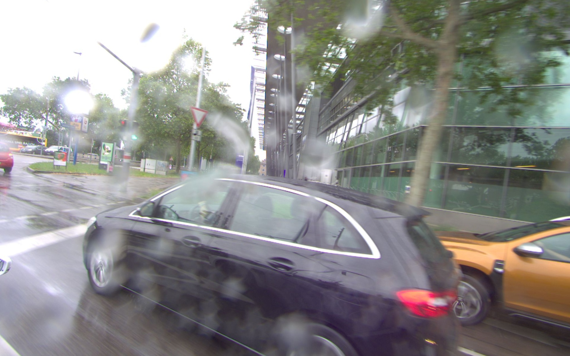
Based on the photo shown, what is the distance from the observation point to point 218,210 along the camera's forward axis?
2.88 m

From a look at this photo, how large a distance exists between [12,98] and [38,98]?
14.1 feet

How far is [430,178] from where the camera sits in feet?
26.4

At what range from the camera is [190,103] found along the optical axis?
36.2 feet

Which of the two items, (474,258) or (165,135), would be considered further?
(165,135)

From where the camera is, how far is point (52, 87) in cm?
6277

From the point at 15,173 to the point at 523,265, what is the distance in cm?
1957

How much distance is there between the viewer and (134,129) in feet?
43.3

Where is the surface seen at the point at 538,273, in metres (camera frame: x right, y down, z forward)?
(3.09, 1.04, 3.59)

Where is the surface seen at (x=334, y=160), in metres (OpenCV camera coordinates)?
(5.98, -3.04, 36.49)

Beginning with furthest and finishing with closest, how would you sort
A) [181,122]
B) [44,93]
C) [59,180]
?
[44,93], [181,122], [59,180]

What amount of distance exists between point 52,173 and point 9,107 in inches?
2374

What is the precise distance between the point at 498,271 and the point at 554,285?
55 cm

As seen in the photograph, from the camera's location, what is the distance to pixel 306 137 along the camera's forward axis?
169 feet

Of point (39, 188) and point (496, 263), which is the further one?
point (39, 188)

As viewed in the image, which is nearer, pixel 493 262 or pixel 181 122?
pixel 493 262

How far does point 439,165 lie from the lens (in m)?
16.1

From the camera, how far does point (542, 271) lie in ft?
11.7

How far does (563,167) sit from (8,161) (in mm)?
26381

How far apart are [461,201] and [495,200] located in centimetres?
148

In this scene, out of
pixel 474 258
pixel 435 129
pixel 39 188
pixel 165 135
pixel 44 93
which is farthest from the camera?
pixel 44 93

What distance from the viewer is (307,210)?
2.04 metres

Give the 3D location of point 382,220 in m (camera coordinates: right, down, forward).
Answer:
(0.64, 0.23, 1.97)
